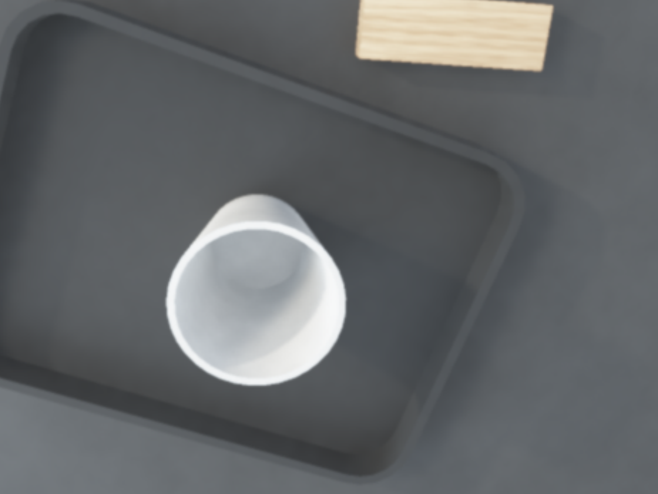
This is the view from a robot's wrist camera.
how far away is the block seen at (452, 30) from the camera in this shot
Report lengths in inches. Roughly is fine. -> I'd say 16 in.
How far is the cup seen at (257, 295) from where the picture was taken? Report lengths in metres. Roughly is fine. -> That's 0.44 m.
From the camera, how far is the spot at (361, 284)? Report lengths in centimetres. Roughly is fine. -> I'd estimate 46 cm.
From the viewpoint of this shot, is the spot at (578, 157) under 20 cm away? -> Nope
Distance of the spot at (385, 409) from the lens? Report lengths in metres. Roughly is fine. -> 0.49 m, roughly.
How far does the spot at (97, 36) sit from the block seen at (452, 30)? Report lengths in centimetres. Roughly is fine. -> Just about 18 cm.
